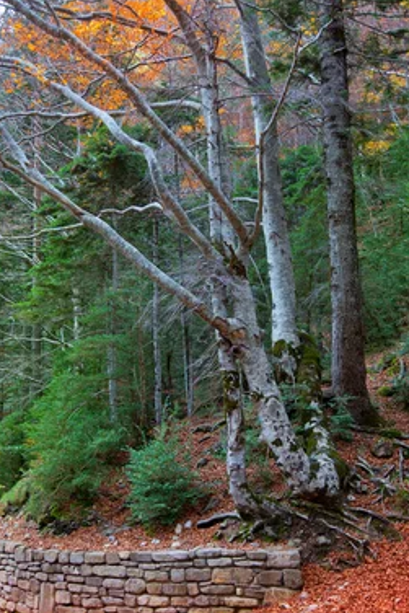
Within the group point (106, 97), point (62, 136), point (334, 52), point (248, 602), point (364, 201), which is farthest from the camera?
point (62, 136)

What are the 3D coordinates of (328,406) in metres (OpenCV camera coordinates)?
(1.43, 1.17, 6.71)

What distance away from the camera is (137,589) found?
5484 millimetres

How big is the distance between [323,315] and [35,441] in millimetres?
5634

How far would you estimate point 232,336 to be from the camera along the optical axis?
5780 mm

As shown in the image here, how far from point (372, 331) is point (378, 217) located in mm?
2102

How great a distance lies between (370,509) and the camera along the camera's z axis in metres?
5.43

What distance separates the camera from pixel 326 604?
444 cm

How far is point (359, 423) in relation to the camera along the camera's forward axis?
6676 millimetres

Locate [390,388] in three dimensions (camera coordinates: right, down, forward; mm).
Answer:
(2457, 1096, 7693)

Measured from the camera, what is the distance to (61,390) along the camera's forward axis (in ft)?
25.9

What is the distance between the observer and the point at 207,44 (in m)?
6.42

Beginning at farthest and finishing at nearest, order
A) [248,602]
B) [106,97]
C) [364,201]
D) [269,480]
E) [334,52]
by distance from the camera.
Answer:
[364,201]
[106,97]
[334,52]
[269,480]
[248,602]

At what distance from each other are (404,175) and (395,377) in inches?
202

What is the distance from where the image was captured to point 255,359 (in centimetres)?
572

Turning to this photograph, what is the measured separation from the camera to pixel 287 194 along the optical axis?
13244mm

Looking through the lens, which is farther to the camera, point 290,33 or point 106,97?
point 106,97

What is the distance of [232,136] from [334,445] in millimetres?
7203

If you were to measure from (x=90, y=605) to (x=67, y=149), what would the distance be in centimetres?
900

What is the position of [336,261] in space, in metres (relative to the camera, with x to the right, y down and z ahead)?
(1.55, -0.52, 6.86)

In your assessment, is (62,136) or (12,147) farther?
(62,136)

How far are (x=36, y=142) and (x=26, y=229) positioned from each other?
1.79 m
